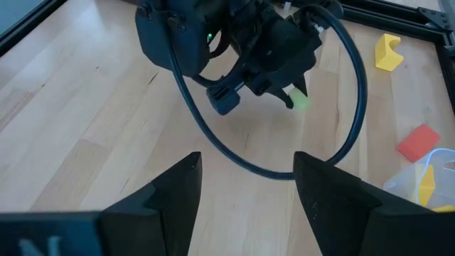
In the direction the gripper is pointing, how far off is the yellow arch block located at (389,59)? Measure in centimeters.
32.6

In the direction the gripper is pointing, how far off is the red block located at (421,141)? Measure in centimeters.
20.9

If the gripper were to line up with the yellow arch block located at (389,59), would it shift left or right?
right

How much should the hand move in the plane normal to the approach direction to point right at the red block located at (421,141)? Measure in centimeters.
27.4 right, then 8.0 down

